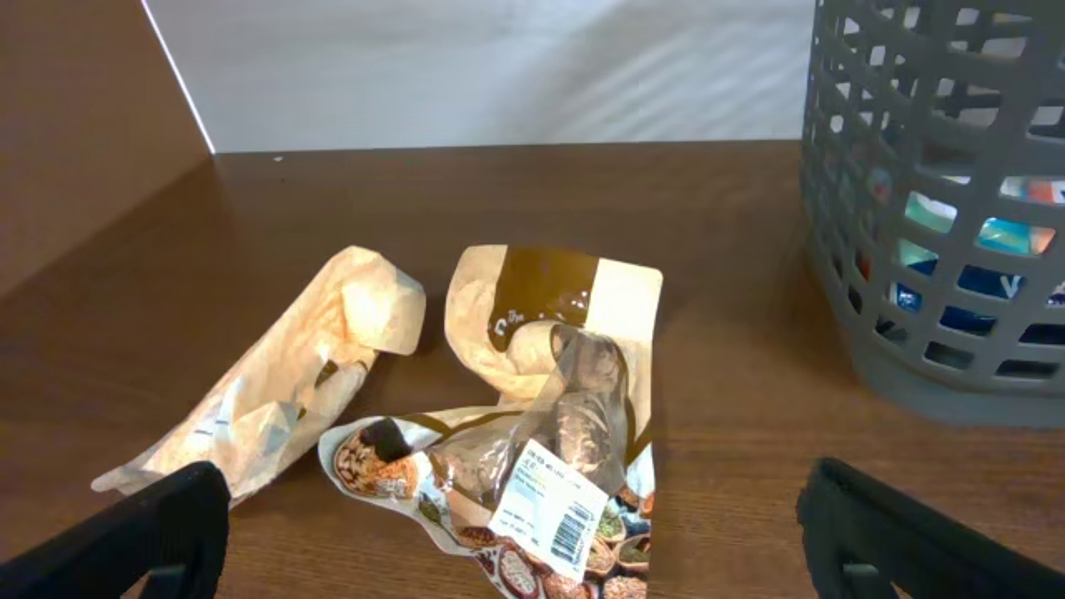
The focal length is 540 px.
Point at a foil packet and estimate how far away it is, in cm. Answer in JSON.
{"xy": [323, 325], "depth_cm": 33.3}
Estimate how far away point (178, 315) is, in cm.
41.5
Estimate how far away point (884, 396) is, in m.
0.292
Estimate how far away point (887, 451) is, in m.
0.266
